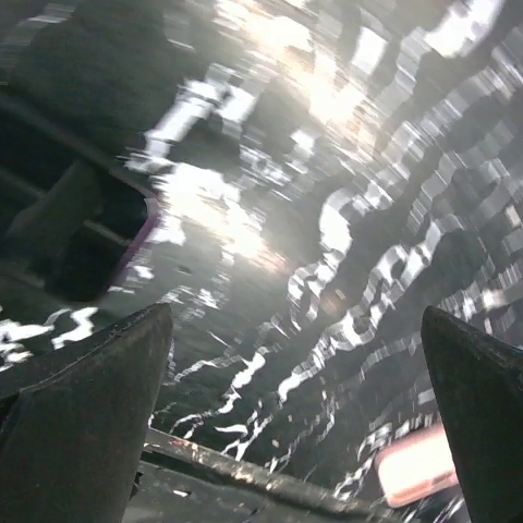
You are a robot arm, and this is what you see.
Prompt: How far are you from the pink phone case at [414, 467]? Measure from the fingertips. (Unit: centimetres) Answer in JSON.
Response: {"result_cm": 29.8}

